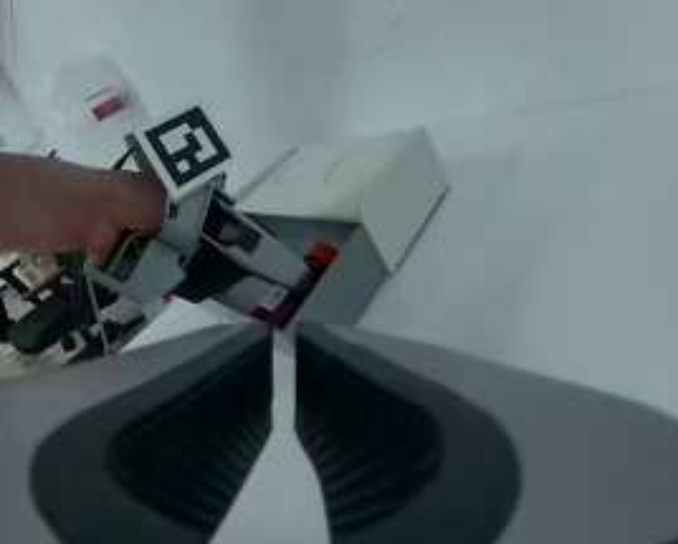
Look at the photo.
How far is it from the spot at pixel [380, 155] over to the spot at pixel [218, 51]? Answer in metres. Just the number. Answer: 0.507
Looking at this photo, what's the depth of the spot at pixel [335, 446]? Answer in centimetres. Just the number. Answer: 10.8
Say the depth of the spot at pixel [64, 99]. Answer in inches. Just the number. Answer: 36.2
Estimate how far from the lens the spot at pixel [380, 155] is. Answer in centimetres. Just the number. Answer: 36.9
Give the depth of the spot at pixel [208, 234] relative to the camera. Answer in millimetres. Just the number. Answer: 287
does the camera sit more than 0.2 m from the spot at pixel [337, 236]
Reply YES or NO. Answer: YES
